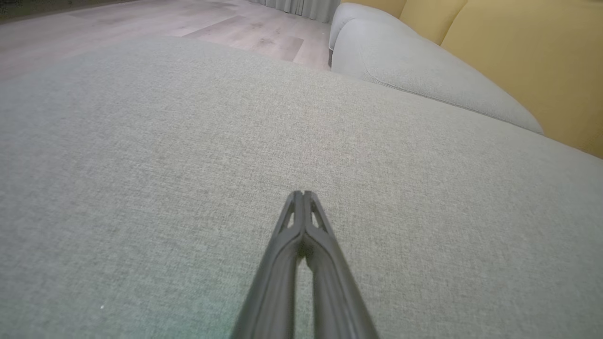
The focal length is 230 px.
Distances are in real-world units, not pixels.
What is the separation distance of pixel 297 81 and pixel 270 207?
0.683 feet

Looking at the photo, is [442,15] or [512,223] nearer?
[512,223]

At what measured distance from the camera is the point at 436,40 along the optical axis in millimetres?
1408

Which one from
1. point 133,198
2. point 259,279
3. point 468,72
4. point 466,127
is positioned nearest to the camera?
point 259,279

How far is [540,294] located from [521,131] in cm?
32.0

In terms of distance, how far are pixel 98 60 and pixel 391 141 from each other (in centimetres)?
33.4

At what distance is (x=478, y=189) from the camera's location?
201 mm

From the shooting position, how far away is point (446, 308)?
0.129 metres

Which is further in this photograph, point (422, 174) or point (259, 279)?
point (422, 174)

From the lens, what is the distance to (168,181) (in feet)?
0.483

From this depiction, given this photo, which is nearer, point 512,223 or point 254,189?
point 254,189

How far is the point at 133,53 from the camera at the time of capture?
0.276 metres

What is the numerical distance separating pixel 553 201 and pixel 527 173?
3.9 cm

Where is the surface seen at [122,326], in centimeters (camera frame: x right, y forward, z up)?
(-8.0, 9.8, -6.6)

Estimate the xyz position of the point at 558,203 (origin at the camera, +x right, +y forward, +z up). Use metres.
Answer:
(0.254, 0.214, -0.023)

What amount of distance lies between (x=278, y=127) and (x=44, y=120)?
0.179 meters

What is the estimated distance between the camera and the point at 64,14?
132.6 cm

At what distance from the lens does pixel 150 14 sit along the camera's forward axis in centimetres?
165.1

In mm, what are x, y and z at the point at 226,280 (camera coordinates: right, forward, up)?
(-38, 117, -52)

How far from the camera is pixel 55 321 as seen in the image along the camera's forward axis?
9.3 centimetres

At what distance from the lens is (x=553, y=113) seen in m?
0.632

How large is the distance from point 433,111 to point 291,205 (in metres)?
0.311

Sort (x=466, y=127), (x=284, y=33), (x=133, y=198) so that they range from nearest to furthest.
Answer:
(x=133, y=198), (x=466, y=127), (x=284, y=33)
